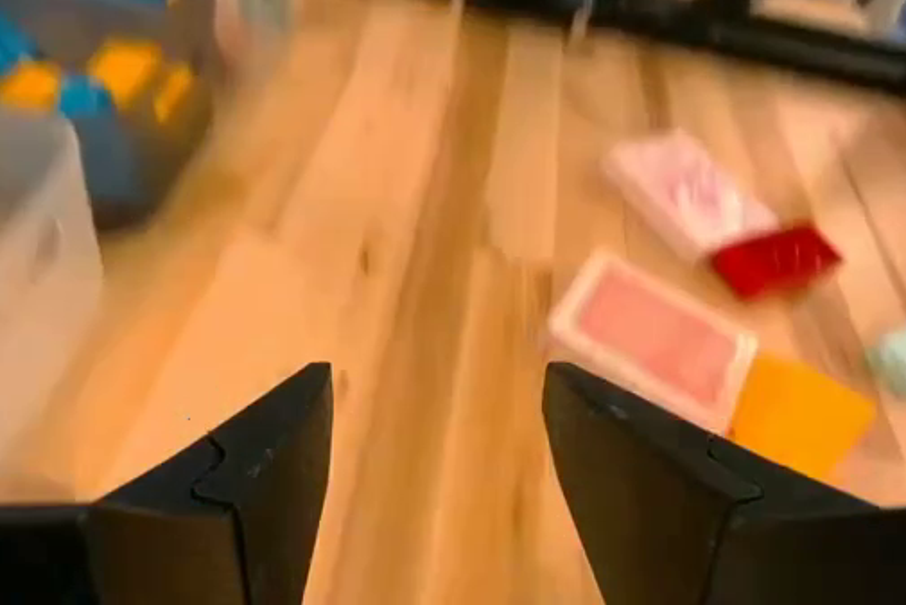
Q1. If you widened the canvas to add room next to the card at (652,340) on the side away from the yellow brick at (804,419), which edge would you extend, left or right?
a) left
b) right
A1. a) left

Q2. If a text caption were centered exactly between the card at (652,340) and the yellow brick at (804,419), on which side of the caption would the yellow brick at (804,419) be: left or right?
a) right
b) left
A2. a) right

